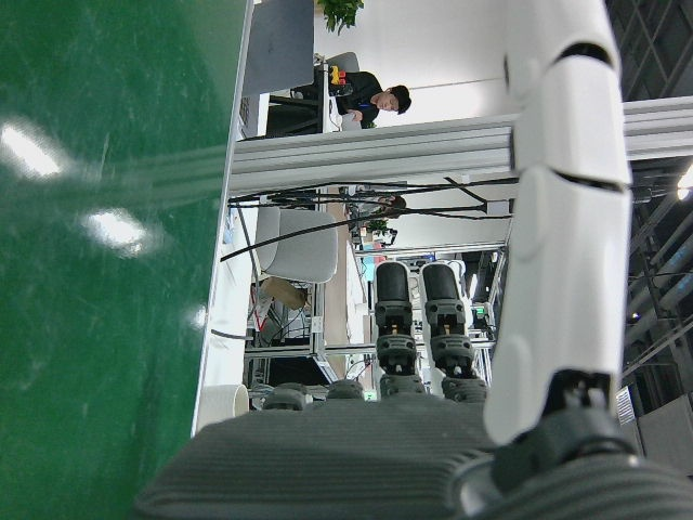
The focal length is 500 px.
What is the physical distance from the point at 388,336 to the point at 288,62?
1118 millimetres

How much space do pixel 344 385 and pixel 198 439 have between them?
0.319 ft

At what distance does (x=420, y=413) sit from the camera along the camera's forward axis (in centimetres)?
11.9

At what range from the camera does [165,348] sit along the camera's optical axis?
0.273m

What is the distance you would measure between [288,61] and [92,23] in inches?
41.24

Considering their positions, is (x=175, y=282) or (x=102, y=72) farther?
(x=175, y=282)

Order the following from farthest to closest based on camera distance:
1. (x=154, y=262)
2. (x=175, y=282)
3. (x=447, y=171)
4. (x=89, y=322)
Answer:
(x=447, y=171)
(x=175, y=282)
(x=154, y=262)
(x=89, y=322)

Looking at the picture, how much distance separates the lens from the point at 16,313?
0.170m

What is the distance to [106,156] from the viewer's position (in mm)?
230

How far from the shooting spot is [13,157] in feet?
0.567

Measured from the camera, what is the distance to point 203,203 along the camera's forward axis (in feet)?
1.111

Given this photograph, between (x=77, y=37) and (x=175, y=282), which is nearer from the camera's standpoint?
(x=77, y=37)

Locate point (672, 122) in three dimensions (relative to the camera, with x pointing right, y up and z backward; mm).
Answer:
(340, 147, -523)

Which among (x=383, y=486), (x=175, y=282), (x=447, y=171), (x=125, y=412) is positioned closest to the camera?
(x=383, y=486)

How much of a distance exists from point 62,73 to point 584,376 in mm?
217

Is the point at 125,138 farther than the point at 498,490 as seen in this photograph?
Yes

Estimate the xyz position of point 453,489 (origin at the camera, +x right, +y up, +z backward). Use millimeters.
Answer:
(19, -40, -90)

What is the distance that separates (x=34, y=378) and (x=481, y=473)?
15.8cm

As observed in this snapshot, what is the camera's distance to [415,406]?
0.405 feet

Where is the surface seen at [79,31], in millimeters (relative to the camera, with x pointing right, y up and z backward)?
(-116, 100, -215)

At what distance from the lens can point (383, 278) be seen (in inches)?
10.47

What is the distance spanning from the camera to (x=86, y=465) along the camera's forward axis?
7.90 inches

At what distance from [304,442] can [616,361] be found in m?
0.062
